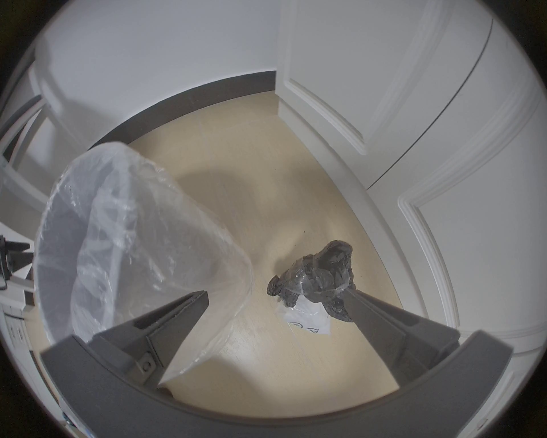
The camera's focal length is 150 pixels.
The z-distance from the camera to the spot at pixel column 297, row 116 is 36.5 cm.
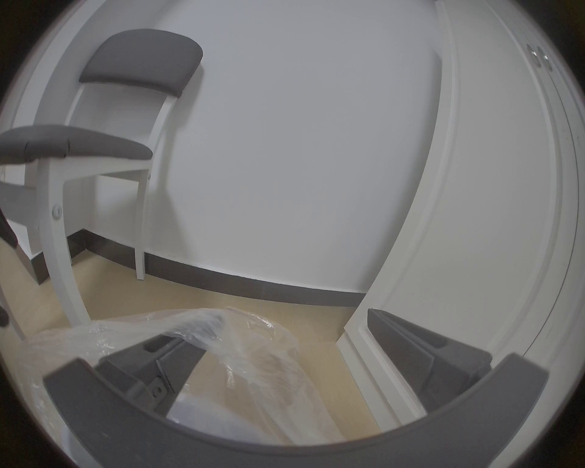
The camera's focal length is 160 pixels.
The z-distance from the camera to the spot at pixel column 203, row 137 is 37.3 cm.
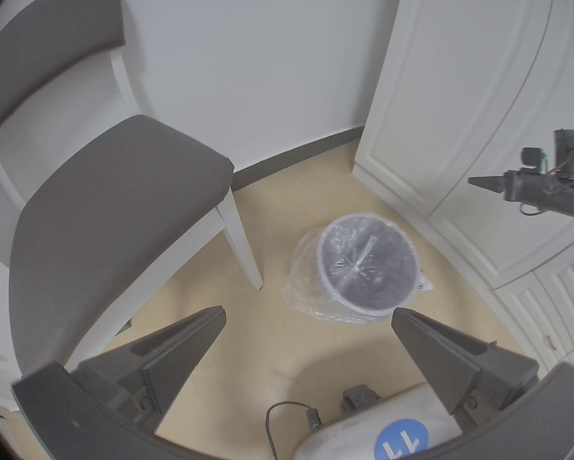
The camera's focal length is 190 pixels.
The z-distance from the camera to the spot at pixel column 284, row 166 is 84.0 cm.
